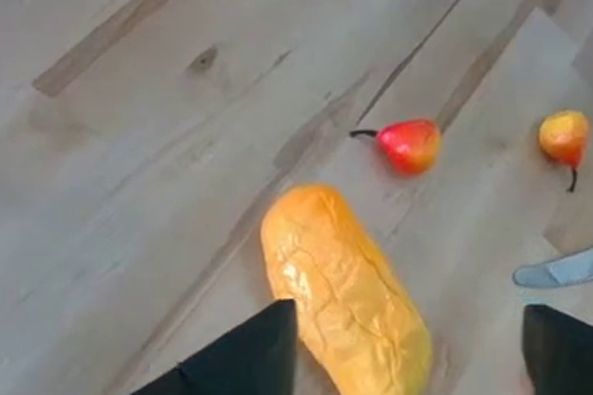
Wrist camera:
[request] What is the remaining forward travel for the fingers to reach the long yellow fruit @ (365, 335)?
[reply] Roughly 0.103 m ahead of the tips.
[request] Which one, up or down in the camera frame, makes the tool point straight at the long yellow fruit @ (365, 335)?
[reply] In the picture, down.
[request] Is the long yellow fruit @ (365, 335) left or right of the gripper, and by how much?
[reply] Roughly 0.010 m left.
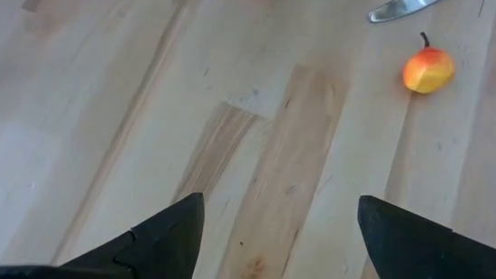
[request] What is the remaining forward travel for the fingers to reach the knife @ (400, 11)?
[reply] Roughly 0.155 m ahead of the tips.
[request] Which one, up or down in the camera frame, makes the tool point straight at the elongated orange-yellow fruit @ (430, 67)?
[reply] In the picture, up.
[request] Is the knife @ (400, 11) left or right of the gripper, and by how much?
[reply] Roughly 0.102 m right.
